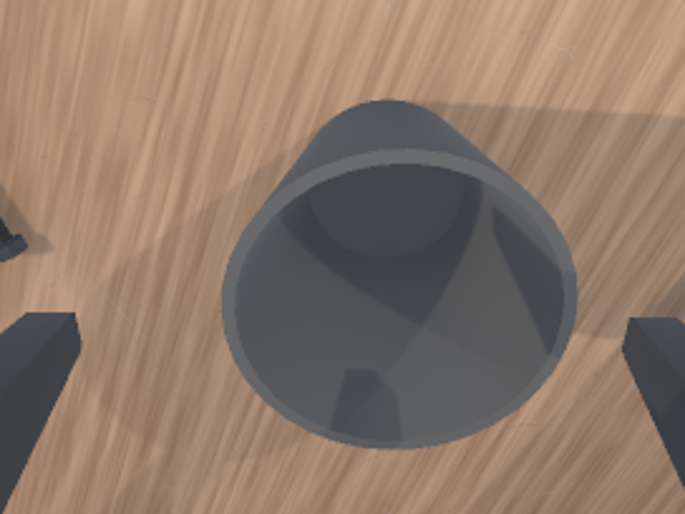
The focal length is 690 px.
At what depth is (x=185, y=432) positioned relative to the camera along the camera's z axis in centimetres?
27.1

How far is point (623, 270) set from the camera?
233mm

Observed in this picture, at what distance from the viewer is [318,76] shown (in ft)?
0.667

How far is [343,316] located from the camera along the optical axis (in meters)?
0.201

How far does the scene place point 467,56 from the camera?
0.199 m

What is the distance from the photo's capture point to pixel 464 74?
0.662 feet

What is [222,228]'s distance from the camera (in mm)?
228

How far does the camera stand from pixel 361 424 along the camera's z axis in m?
0.172

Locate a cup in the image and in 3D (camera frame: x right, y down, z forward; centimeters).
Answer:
[399,285], at (1.8, 0.9, 21.5)
